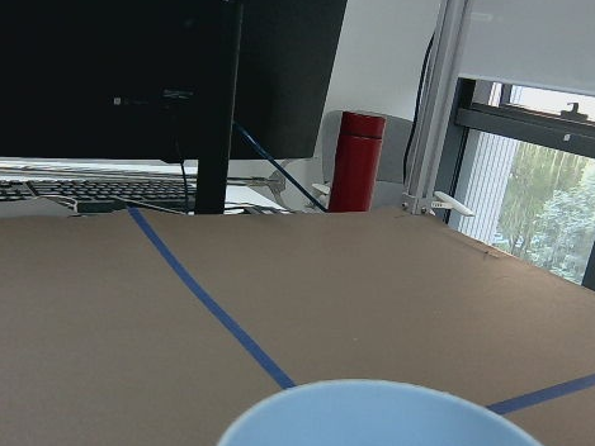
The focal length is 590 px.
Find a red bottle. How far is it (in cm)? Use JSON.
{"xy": [359, 136], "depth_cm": 79.9}
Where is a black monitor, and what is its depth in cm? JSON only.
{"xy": [88, 47], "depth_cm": 64.2}
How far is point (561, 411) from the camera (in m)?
0.367
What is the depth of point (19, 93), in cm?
61.8
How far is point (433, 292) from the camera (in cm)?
53.0
